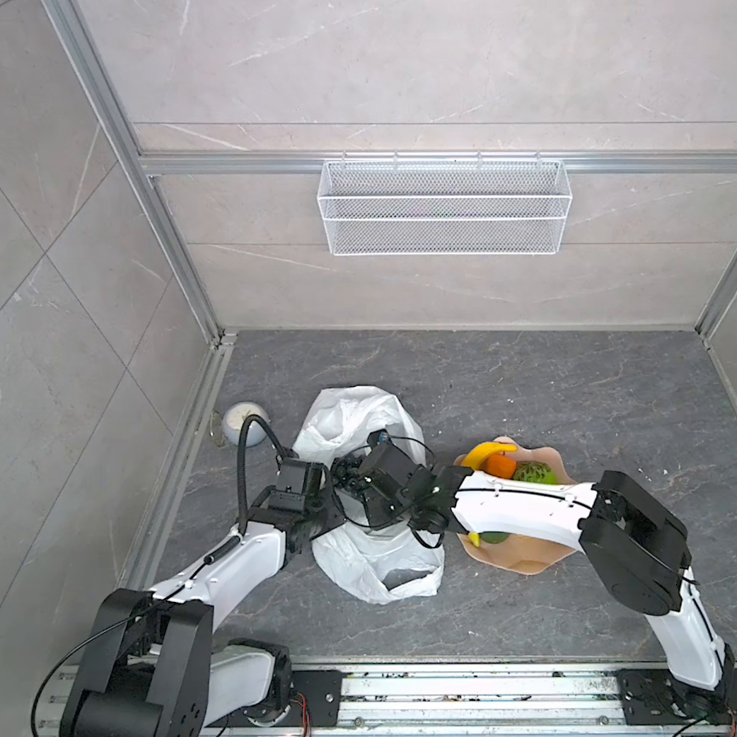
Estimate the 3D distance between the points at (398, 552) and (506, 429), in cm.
33.7
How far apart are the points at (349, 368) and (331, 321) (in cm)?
16.8
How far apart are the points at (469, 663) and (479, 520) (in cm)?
32.0
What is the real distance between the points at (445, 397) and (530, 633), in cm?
48.3
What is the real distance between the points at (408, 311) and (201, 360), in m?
0.52
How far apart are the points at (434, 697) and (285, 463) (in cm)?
41.3
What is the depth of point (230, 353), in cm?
119.7
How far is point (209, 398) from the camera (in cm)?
113.4
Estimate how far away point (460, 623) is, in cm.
81.9
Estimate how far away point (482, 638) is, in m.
0.81
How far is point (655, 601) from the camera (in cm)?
51.2
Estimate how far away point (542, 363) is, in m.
1.17
